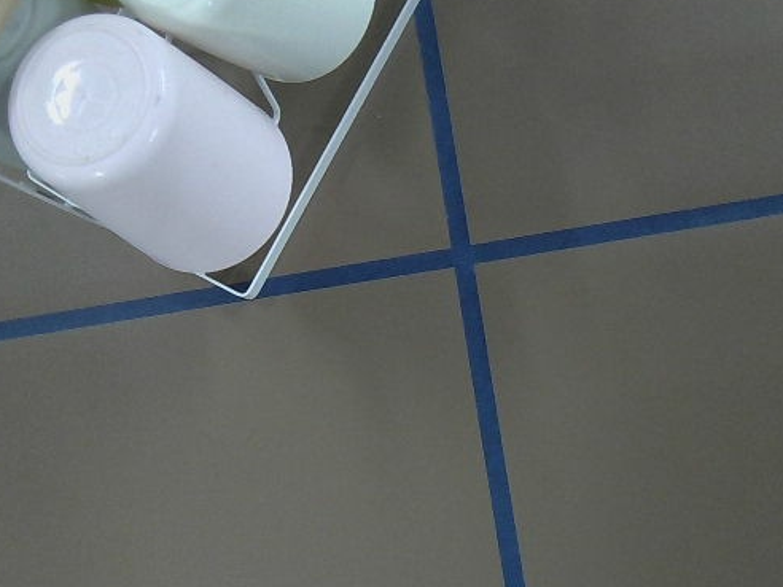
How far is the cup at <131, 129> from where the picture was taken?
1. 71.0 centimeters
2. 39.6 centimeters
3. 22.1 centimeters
3. 22.1 centimeters

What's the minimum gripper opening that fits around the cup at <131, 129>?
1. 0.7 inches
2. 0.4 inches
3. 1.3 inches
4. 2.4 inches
4. 2.4 inches

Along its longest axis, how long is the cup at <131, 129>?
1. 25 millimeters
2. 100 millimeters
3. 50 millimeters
2. 100 millimeters

